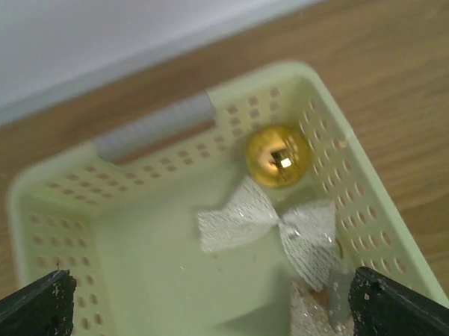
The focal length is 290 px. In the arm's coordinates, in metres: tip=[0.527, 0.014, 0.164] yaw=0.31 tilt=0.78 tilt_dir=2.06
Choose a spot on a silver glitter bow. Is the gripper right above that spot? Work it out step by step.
Silver glitter bow: at (269, 224)
Spot straight below the gripper: (243, 282)
Offset right in the image: about 0.024 m
Offset up in the image: about 0.042 m
Image right, in the arm's axes = (cos(yaw), sin(yaw)) = (cos(0.31), sin(0.31)) = (0.952, 0.305)
Image up, in the arm's axes = (-sin(yaw), cos(yaw)) = (-0.305, 0.952)
Move = offset right * image right + offset up * image up = 0.024 * (0.952, 0.305) + 0.042 * (-0.305, 0.952) = (0.010, 0.047) m
Target = tip + move = (0.527, 0.014) + (0.010, 0.047) = (0.537, 0.061) m
Length of the move = sqrt(0.010^2 + 0.047^2) = 0.048 m
Lined up (within 0.02 m)? 0.048 >= 0.02, so no
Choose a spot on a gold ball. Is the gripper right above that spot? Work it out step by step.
Gold ball: at (277, 155)
Spot straight below the gripper: (243, 282)
Offset right in the image: about 0.032 m
Offset up in the image: about 0.085 m
Image right, in the arm's axes = (cos(yaw), sin(yaw)) = (cos(0.31), sin(0.31)) = (0.952, 0.305)
Image up, in the arm's axes = (-sin(yaw), cos(yaw)) = (-0.305, 0.952)
Move = offset right * image right + offset up * image up = 0.032 * (0.952, 0.305) + 0.085 * (-0.305, 0.952) = (0.005, 0.091) m
Target = tip + move = (0.527, 0.014) + (0.005, 0.091) = (0.532, 0.105) m
Length of the move = sqrt(0.005^2 + 0.091^2) = 0.091 m
Lined up (within 0.02 m)? 0.091 >= 0.02, so no
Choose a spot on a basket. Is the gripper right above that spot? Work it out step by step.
Basket: at (60, 224)
Spot straight below the gripper: (243, 282)
Offset right in the image: about -0.131 m
Offset up in the image: about 0.042 m
Image right, in the arm's axes = (cos(yaw), sin(yaw)) = (cos(0.31), sin(0.31)) = (0.952, 0.305)
Image up, in the arm's axes = (-sin(yaw), cos(yaw)) = (-0.305, 0.952)
Move = offset right * image right + offset up * image up = -0.131 * (0.952, 0.305) + 0.042 * (-0.305, 0.952) = (-0.138, 0.000) m
Target = tip + move = (0.527, 0.014) + (-0.138, 0.000) = (0.389, 0.014) m
Length of the move = sqrt((-0.138)^2 + 0.000^2) = 0.138 m
Lined up (within 0.02 m)? 0.138 >= 0.02, so no
